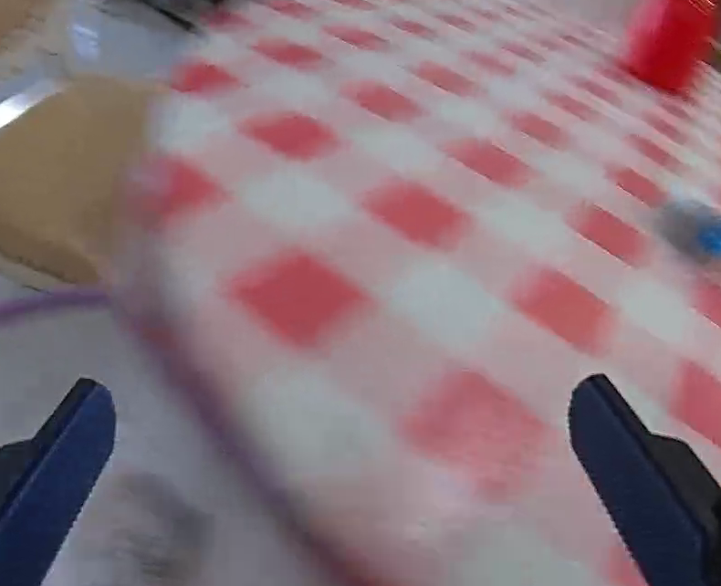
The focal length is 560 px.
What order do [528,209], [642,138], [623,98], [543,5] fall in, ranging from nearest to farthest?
[528,209] → [642,138] → [623,98] → [543,5]

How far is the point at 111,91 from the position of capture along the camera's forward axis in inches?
36.31

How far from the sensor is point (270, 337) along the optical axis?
0.261 meters

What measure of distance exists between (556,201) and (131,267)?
0.311m

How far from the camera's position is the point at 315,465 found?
22.1 centimetres

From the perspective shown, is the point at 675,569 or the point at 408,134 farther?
the point at 408,134

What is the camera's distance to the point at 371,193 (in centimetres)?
36.5

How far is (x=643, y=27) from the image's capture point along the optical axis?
28.47 inches

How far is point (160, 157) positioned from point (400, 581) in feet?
0.953

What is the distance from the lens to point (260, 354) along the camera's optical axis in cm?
25.3

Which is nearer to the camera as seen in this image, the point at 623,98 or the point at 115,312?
the point at 115,312

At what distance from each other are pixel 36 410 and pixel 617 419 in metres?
0.318

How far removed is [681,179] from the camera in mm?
516

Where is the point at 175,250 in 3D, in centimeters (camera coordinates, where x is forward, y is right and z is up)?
(29.1, -9.9, 2.2)

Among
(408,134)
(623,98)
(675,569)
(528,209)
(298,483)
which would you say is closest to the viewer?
(675,569)

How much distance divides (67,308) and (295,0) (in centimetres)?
53.9

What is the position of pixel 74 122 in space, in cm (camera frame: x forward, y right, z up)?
(83.5, -48.6, 27.8)

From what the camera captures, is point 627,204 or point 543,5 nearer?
point 627,204

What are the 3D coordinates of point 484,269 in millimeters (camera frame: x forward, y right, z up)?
(332, 74, 13)

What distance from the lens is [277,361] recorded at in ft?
0.827

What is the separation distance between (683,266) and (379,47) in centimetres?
38.7

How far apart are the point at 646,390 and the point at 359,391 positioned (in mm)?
167

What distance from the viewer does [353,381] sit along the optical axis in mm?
254
